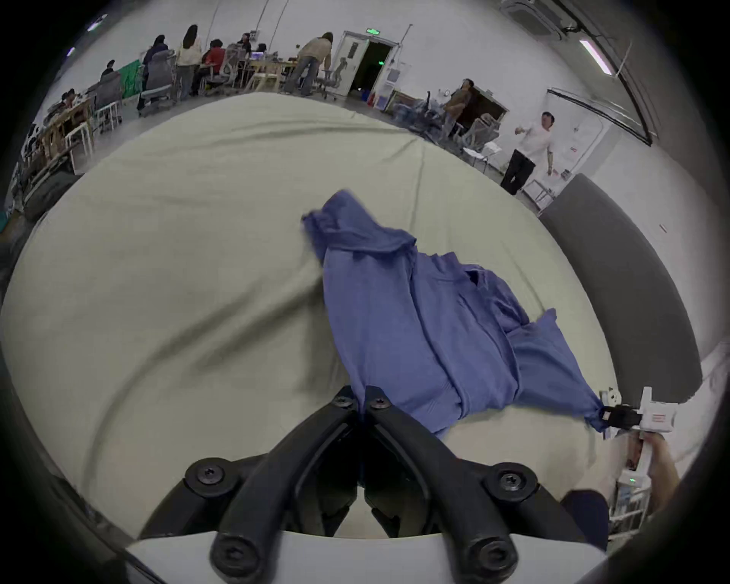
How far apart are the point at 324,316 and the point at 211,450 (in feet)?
0.51

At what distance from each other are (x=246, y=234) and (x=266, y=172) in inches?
6.06

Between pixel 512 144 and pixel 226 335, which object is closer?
pixel 226 335

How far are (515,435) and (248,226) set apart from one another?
422 millimetres

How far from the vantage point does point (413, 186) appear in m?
0.45

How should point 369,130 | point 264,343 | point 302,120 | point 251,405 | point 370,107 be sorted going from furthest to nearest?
point 370,107, point 369,130, point 302,120, point 264,343, point 251,405

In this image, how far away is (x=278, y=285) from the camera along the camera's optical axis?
0.657 ft

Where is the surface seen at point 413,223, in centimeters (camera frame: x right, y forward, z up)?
(8.1, 34.8, 11.8)

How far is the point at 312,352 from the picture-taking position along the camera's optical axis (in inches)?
6.99

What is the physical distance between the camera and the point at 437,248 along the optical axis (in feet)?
1.09

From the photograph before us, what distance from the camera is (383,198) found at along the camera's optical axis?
0.36 m

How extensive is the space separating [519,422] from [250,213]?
1.455 feet

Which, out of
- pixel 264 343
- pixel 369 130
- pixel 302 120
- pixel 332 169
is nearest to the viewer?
pixel 264 343

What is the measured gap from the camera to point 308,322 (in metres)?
0.19

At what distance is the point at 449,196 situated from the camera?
50.3 centimetres

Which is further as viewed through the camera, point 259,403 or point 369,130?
point 369,130

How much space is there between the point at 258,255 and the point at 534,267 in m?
0.67

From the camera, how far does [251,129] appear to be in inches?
15.09

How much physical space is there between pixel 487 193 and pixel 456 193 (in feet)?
1.12

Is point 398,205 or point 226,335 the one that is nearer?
point 226,335

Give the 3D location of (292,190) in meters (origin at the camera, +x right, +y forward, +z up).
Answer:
(-0.109, 0.289, 0.154)

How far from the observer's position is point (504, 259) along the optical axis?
42.8 centimetres

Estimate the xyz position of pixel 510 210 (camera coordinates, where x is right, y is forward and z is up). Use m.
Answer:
(0.636, 0.769, 0.362)
